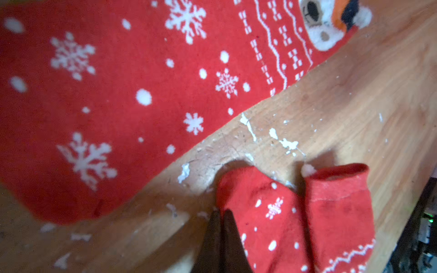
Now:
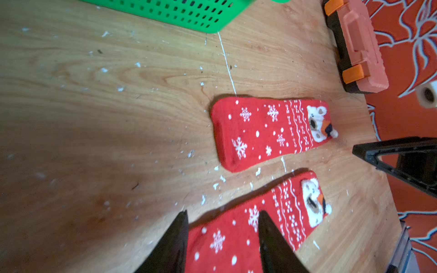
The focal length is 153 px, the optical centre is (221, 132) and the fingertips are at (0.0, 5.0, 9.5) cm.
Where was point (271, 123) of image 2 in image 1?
[186, 49]
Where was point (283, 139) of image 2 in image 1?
[232, 79]
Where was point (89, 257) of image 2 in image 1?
out of view
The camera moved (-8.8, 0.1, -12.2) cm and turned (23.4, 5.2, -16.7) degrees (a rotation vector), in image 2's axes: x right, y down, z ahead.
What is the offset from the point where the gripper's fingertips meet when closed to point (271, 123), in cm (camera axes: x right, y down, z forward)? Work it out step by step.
In image 1: (186, 49)
Lens distortion: small
With the camera's turn undone = (186, 49) rotated by (-23.4, -5.2, 16.7) degrees = (191, 110)
Shift in x = 191 - 271 = -80 px
Pixels from centre = 191 - 221 = -30 px
Depth = (focal length * move right - pixels from centre * move ahead) / shift = (153 * (-8.8) - (-30) * (-12.2)) / (-80) = (-1346.4 - 366) / (-80) = -1712.4 / (-80) = 21.4 cm
Right of the camera = (x - centre x) * depth / focal length = (271 - 221) * 21.4 / 153 = 7.0 cm
Down from the camera = (y - centre y) * depth / focal length = (123 - 132) * 21.4 / 153 = -1.3 cm
From the fingertips = (right, down, depth) - fingertips = (7.0, -1.3, 21.4) - (0.0, 5.0, 9.5) = (7.0, -6.3, 11.9) cm
Between the fingers? no
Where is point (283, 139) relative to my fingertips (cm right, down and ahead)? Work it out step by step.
In image 1: (232, 79)
Lens distortion: small
With the camera's turn undone = (232, 79) rotated by (-23.4, -5.2, 16.7) degrees = (223, 146)
Shift in x = 223 - 283 = -60 px
Pixels from centre = 223 - 221 = 2 px
Depth = (focal length * move right - pixels from centre * move ahead) / shift = (153 * (-8.8) - 2 * (-12.2)) / (-60) = (-1346.4 - (-24.4)) / (-60) = -1322 / (-60) = 22.0 cm
Right of the camera = (x - centre x) * depth / focal length = (283 - 221) * 22.0 / 153 = 8.9 cm
Down from the camera = (y - centre y) * depth / focal length = (139 - 132) * 22.0 / 153 = 1.0 cm
From the fingertips = (right, down, depth) - fingertips = (8.9, 1.0, 22.0) - (0.0, 5.0, 9.5) = (8.9, -4.0, 12.5) cm
Between the fingers? no
